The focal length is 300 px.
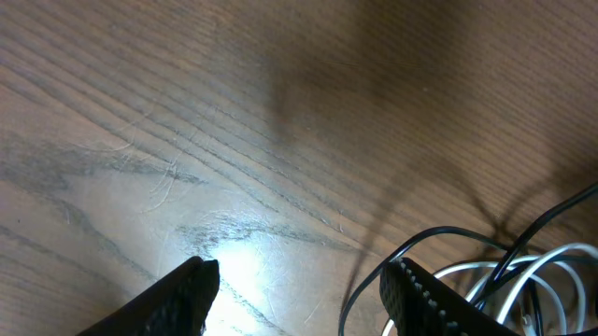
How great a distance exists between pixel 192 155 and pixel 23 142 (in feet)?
0.290

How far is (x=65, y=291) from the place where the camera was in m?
0.181

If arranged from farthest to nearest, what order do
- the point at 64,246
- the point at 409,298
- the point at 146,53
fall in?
1. the point at 64,246
2. the point at 146,53
3. the point at 409,298

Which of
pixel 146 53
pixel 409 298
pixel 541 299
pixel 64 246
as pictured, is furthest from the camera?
pixel 541 299

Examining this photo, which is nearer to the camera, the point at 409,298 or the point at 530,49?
the point at 409,298

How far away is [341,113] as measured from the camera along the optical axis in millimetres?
164

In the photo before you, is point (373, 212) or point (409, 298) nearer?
point (409, 298)

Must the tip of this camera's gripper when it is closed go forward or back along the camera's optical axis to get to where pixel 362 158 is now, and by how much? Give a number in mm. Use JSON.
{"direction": "forward", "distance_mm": 75}

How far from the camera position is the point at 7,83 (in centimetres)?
15.3

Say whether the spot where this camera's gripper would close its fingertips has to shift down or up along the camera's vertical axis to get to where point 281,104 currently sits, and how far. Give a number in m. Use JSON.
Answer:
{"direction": "up", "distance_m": 0.068}

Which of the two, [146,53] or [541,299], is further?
[541,299]

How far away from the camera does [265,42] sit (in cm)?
15.4

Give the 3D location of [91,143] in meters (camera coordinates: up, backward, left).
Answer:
(0.014, -0.161, 0.113)

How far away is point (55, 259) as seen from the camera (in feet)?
0.578

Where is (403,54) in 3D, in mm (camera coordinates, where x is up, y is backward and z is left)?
(60, -159, -53)

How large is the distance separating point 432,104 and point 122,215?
0.184 m

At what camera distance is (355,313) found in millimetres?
194

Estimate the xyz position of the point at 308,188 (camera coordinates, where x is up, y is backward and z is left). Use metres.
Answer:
(-0.011, -0.173, -0.004)

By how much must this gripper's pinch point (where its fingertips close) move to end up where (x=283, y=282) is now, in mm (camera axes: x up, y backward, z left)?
(-36, -91, 10)

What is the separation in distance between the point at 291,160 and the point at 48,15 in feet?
0.456

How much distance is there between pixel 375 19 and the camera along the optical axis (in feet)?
0.506

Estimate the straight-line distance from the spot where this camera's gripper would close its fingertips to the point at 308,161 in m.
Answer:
0.083

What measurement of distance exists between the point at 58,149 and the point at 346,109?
0.156 meters

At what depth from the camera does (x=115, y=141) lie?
16.2 cm

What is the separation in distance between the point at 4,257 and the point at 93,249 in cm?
5.1

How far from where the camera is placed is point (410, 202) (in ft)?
0.583

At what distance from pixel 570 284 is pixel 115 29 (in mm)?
308
